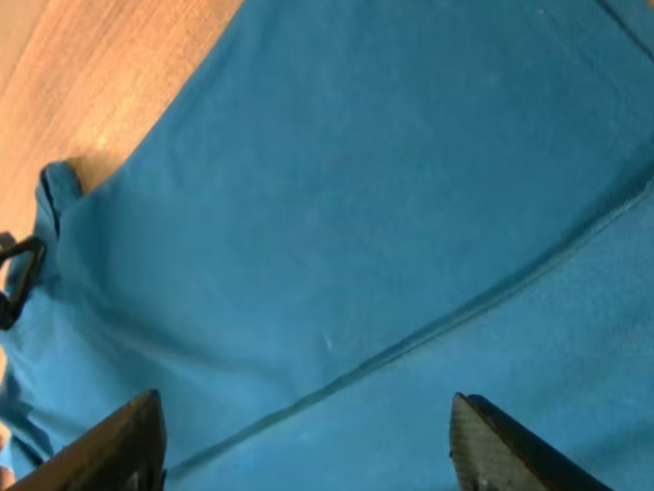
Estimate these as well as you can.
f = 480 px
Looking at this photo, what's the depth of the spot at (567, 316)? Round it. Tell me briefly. 24 cm or so.
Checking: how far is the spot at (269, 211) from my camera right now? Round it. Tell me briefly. Looks like 34 cm.
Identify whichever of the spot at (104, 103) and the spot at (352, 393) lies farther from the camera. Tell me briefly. The spot at (104, 103) lies farther out.
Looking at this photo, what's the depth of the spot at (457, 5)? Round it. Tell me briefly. 26 cm, roughly.
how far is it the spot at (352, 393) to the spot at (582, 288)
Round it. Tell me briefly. Roughly 15 cm in a straight line.
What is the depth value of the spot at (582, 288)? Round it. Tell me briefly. Close to 23 cm.
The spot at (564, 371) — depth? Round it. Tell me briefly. The camera is 24 cm from the spot at (564, 371).
